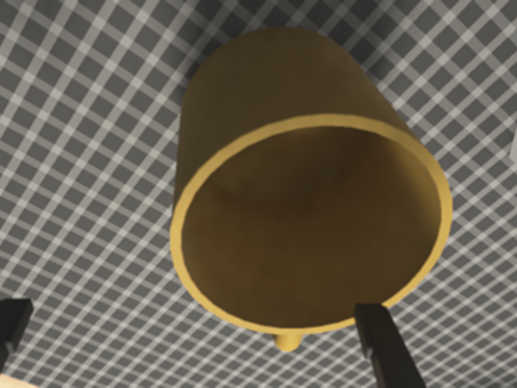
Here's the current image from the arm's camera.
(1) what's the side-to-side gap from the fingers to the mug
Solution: 42 millimetres right
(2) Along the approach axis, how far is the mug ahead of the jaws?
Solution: ~82 millimetres
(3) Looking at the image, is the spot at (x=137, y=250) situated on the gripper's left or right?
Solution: left
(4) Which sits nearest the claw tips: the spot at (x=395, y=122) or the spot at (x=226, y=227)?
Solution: the spot at (x=226, y=227)
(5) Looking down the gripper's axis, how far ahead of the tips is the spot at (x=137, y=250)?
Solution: ~80 millimetres
